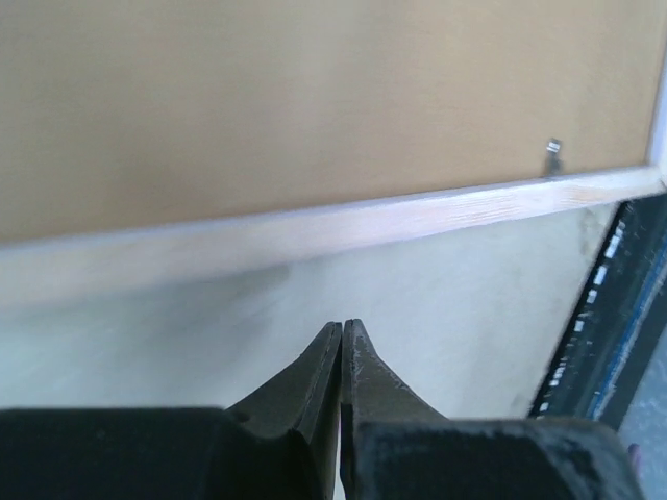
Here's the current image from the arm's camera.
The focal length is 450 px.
Q: Is the camera closer to pixel column 273, row 217 than to pixel column 401, row 323? Return a boolean.
A: true
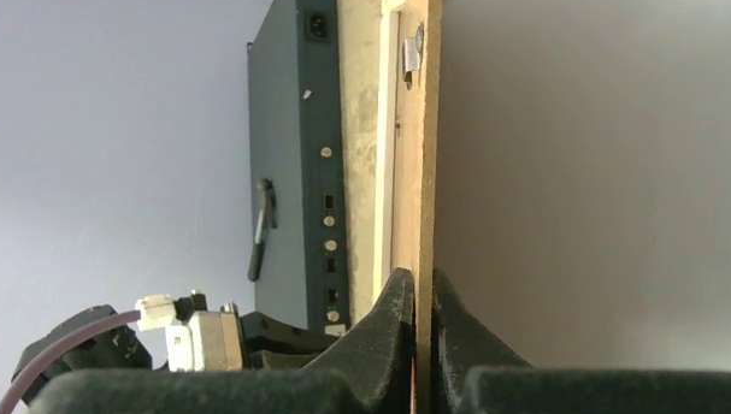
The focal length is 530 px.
Q: Is the camera closer to pixel column 255, row 320 than to pixel column 507, row 335? Return a boolean.
A: false
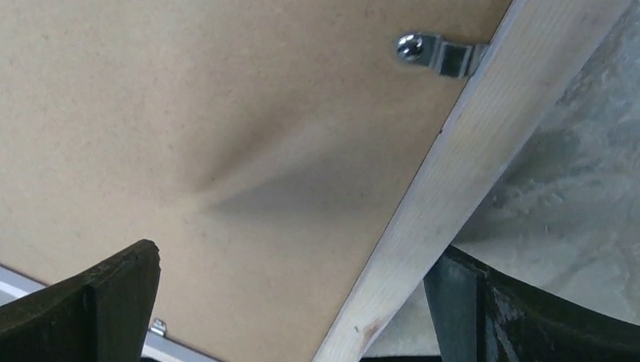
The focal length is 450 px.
Q: Is the camera closer to pixel column 174, row 187 than to pixel column 205, row 69? Return a boolean.
A: false
